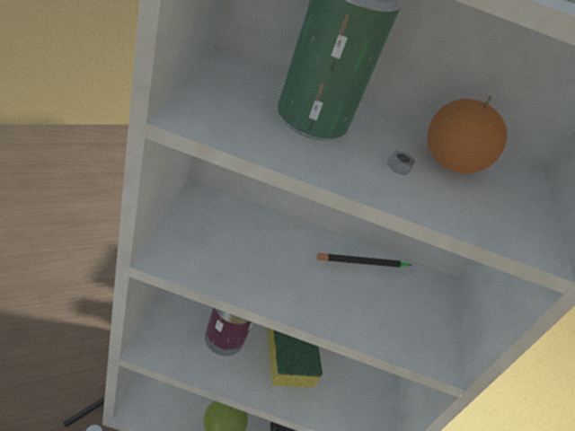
Range to the pen located at (361,260)? Answer: 591 mm.
Report the depth value at the point at (304,189). Answer: 399 mm.
Seen from the camera, which is farther off, the point at (314,222) or the nut located at (401,162)? Answer: The point at (314,222).
From where this photo was taken, how far away is the sponge located at (293,361)? Answer: 640 mm.
What is the depth value of the point at (466,333)? Answer: 553 mm.
So how far is the sponge located at (293,361) from the nut located at (401,162)? Answer: 317 mm.
Need depth of the point at (198,293) from the camera. Answer: 506 mm.
